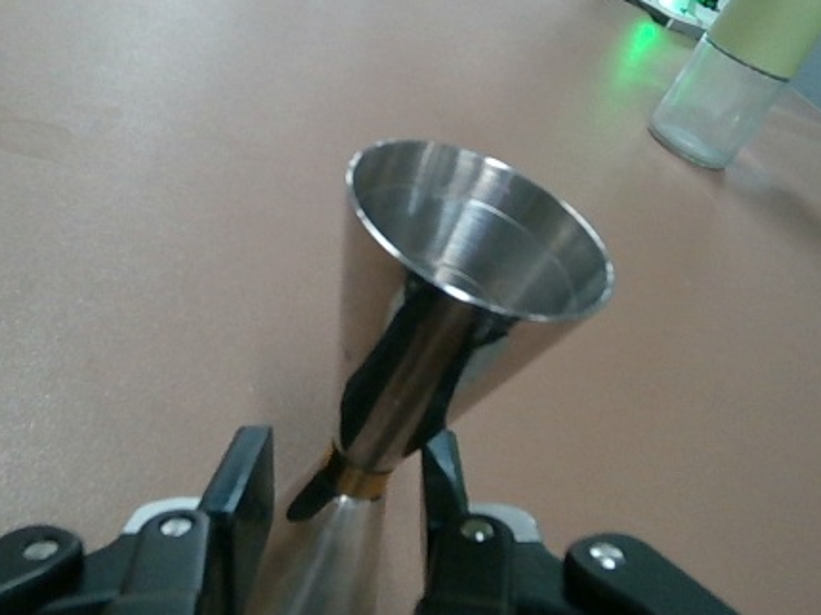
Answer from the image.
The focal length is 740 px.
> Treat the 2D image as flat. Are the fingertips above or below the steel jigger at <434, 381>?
The fingertips appear below the steel jigger at <434, 381> in the 2D image.
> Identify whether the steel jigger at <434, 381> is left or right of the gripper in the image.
Pretty sure it's right.
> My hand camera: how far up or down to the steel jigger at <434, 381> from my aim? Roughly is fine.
Go 4 cm up.
